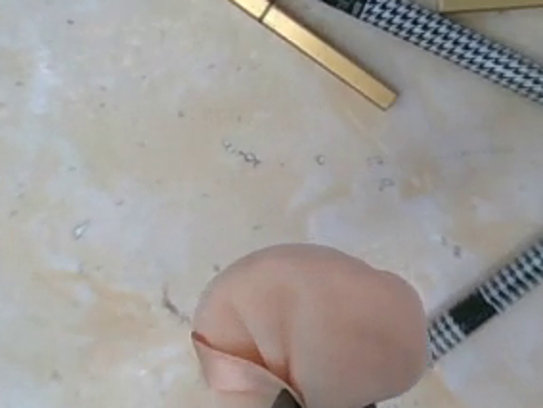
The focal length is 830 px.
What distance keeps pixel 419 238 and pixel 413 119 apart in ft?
0.110

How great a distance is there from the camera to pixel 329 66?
221 mm

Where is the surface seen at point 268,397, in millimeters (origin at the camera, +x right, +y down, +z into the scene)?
(0, 32, 135)

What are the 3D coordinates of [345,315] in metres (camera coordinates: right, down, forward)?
(0.012, 0.018, 0.130)

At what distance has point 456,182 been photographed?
0.229 metres

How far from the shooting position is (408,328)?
0.135 metres

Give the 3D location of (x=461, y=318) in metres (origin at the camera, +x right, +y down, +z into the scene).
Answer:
(0.055, 0.033, 0.231)

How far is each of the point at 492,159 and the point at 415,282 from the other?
0.041 metres

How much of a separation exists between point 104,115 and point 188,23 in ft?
0.112

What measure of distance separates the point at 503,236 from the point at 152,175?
3.96 inches

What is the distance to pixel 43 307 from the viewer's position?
0.250 meters

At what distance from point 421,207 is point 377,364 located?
4.22 inches

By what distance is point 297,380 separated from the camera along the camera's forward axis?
130 mm

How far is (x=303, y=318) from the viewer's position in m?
0.130

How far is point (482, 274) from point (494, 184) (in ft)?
0.087

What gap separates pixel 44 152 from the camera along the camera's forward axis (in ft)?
0.784

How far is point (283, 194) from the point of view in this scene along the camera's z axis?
23.5cm

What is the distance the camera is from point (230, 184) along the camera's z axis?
0.773 feet
